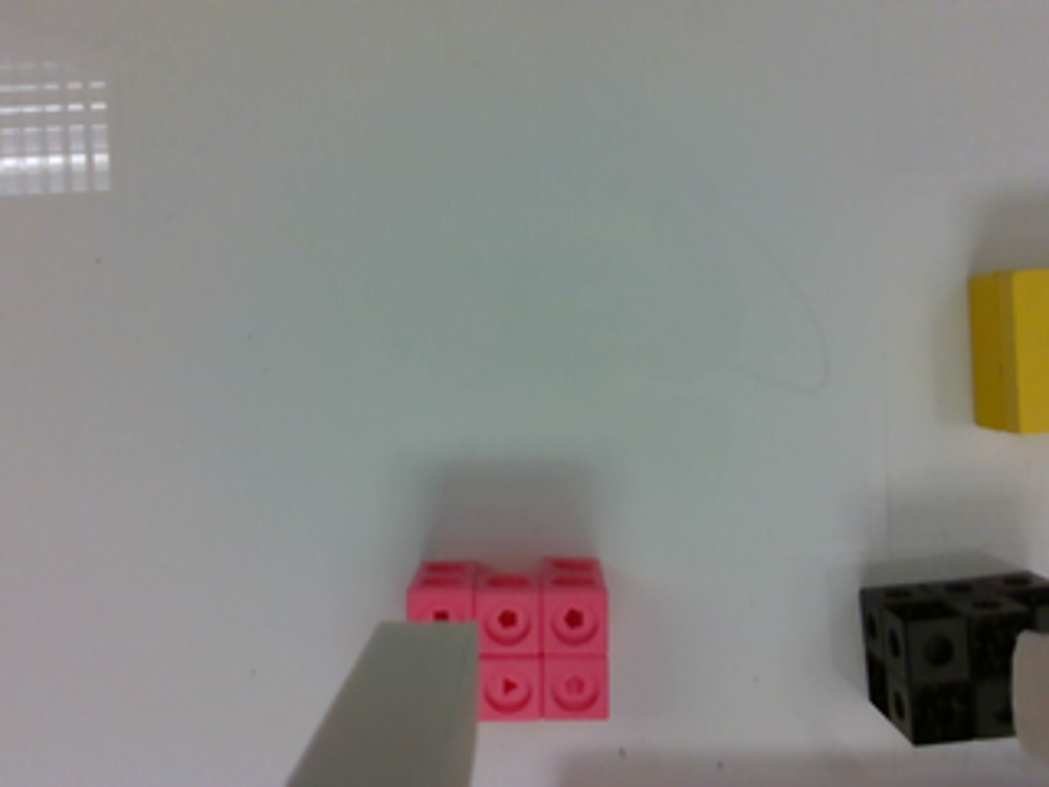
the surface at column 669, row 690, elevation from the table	0 inches
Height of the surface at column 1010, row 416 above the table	1 inch
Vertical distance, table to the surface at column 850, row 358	0 inches
